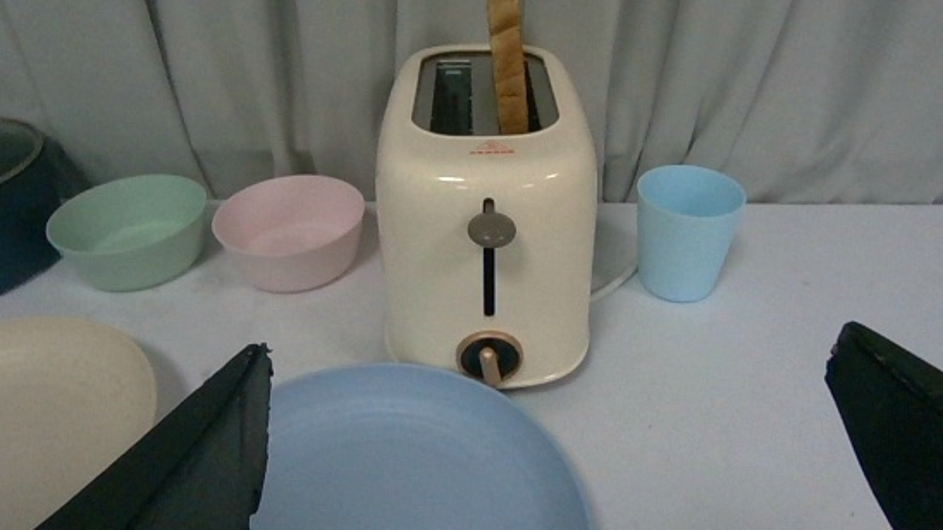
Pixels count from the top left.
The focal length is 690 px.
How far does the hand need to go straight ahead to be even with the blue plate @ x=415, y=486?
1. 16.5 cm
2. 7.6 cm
1.
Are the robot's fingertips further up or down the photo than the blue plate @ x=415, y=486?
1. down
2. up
2.
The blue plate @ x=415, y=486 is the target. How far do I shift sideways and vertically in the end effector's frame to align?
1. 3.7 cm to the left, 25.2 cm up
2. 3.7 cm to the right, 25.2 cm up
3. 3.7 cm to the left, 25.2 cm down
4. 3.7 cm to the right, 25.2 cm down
3.
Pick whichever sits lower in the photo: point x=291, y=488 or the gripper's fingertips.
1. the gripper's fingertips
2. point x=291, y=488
2.
